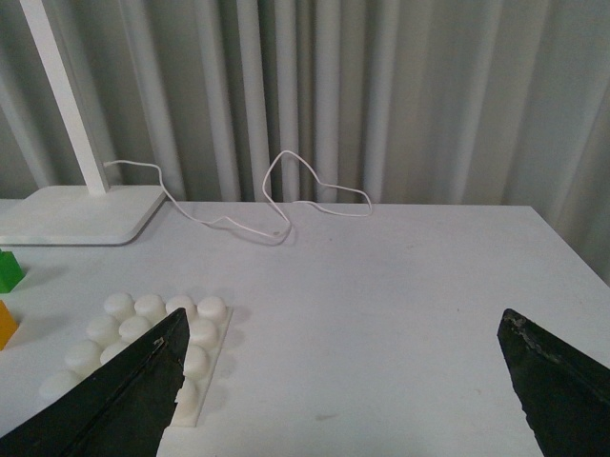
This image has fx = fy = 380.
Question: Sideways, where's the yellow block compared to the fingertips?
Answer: The arm's lateral step to align the jaws with the yellow block is 293 mm to the left.

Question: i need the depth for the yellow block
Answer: Seen from the camera, the yellow block lies at a depth of 358 mm.

